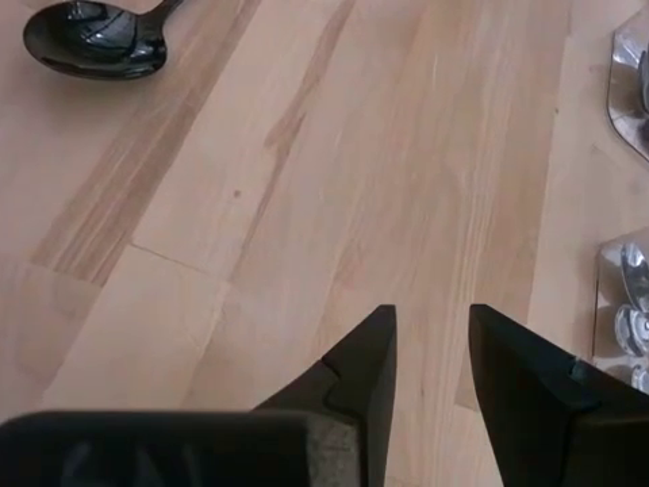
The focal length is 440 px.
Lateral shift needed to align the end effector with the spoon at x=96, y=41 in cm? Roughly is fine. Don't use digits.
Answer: left by thirteen centimetres
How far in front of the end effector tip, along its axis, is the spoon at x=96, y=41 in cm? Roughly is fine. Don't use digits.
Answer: ten centimetres
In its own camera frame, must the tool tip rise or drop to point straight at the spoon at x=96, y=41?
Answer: up
